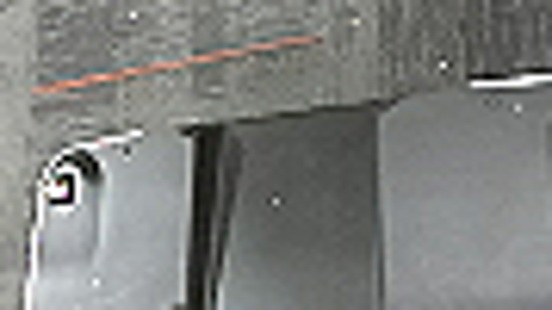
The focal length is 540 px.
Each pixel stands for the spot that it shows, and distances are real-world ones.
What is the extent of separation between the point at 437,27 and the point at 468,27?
38 millimetres

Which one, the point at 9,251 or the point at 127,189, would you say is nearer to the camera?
the point at 127,189

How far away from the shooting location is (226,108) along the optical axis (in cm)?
86.3

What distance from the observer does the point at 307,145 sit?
0.532 metres

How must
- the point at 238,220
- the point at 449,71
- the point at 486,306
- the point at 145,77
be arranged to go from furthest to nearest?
1. the point at 145,77
2. the point at 449,71
3. the point at 238,220
4. the point at 486,306

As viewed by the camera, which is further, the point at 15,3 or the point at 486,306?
the point at 15,3

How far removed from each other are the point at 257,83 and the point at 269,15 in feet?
0.355

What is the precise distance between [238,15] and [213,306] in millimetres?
500

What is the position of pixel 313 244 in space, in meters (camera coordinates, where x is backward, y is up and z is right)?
(-0.509, -0.083, 0.033)

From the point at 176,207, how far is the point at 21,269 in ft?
2.069

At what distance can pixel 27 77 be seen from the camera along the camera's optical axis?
106.1 cm

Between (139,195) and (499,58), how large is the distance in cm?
47.4

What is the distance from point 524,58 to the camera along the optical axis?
2.292 ft

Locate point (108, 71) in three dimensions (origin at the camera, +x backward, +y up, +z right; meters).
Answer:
(-0.974, 0.155, -0.310)

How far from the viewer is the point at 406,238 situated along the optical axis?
0.463 metres

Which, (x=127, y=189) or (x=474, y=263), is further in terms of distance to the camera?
(x=127, y=189)

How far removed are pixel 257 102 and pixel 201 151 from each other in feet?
0.974

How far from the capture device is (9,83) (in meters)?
1.084

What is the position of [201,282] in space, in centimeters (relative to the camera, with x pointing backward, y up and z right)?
(-54.5, -12.9, -7.6)

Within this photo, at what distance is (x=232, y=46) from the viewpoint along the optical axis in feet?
2.854

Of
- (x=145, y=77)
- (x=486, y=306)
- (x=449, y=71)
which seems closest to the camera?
(x=486, y=306)

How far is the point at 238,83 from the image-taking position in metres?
0.860

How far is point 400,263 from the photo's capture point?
0.462 metres
